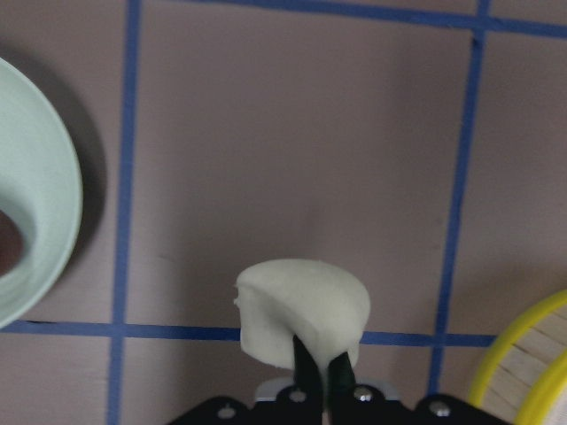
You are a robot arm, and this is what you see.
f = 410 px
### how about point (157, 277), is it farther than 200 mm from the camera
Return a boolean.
True

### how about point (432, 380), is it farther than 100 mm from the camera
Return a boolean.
True

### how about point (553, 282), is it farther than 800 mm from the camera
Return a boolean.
False

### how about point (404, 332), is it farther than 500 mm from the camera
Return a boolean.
False

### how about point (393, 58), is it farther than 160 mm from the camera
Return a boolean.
True

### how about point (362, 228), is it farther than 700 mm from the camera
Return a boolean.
False

